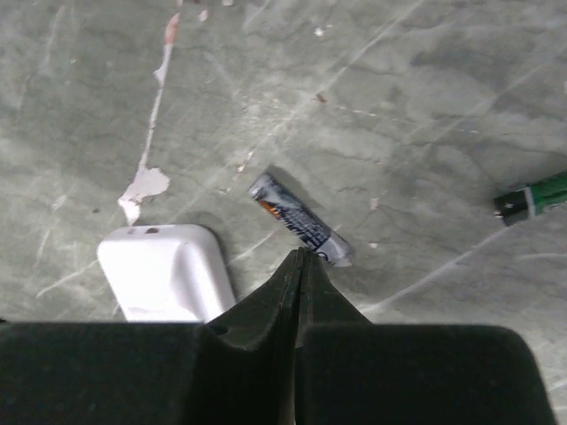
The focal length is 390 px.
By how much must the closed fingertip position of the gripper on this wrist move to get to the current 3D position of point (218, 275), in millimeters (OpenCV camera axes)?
(-34, 7, 7)

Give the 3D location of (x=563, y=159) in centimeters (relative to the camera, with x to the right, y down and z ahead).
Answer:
(8.6, -1.6, 11.0)

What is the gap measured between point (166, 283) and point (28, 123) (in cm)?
8.2

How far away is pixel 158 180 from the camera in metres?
0.153

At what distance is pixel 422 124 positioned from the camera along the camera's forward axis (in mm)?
117

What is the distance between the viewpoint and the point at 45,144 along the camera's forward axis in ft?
0.523

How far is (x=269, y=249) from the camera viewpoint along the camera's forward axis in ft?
0.509

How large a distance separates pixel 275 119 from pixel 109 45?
0.060 meters

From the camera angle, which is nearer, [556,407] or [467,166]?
[467,166]

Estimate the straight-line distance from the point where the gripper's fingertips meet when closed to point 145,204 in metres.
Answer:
0.068

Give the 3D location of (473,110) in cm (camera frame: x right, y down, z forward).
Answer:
(5.8, -3.1, 11.1)

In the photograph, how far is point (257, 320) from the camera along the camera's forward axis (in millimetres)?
81

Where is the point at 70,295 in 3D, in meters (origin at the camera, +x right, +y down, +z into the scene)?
(-0.105, 0.041, 0.201)

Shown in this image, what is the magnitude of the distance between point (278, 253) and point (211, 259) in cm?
2.6

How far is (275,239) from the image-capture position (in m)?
0.152

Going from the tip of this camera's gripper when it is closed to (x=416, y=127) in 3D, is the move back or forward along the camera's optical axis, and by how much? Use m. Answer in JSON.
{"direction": "back", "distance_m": 0.031}

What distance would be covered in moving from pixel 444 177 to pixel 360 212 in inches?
1.23

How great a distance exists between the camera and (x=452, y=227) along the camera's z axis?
130mm

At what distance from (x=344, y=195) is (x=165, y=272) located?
0.239ft

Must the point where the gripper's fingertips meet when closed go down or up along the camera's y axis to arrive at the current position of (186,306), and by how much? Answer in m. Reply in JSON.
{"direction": "down", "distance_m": 0.019}

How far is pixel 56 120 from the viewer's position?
0.501 ft

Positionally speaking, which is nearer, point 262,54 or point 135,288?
point 262,54

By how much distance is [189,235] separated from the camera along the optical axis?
0.148 metres

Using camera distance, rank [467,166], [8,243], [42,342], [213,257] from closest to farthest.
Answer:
1. [42,342]
2. [467,166]
3. [213,257]
4. [8,243]

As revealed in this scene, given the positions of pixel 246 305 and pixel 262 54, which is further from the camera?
pixel 262 54

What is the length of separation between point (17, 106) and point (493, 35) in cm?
16.8

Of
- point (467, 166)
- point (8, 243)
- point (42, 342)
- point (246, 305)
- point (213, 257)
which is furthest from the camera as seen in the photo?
point (8, 243)
